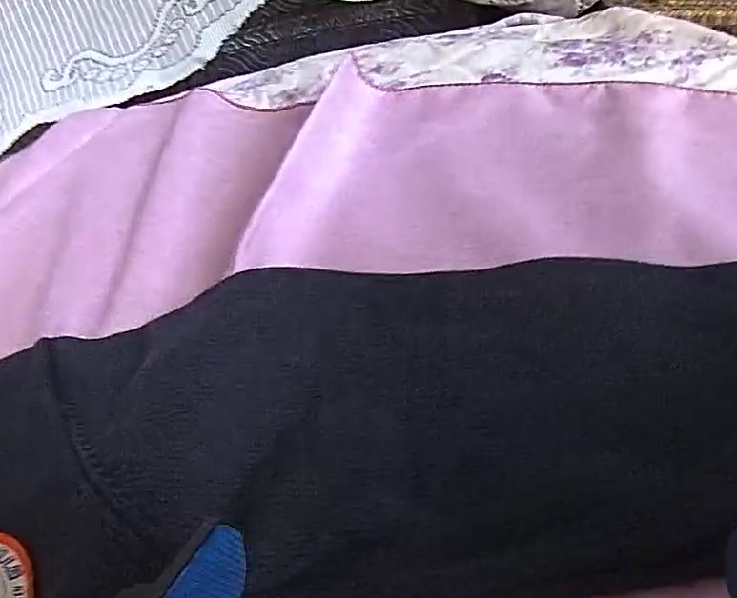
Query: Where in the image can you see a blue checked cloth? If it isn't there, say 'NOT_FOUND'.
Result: NOT_FOUND
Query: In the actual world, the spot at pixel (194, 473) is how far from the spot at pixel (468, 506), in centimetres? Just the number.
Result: 7.4
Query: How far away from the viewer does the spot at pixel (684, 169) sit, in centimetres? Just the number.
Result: 20.9
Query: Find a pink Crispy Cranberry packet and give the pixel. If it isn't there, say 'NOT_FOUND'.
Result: NOT_FOUND
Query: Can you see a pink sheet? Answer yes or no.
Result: Yes
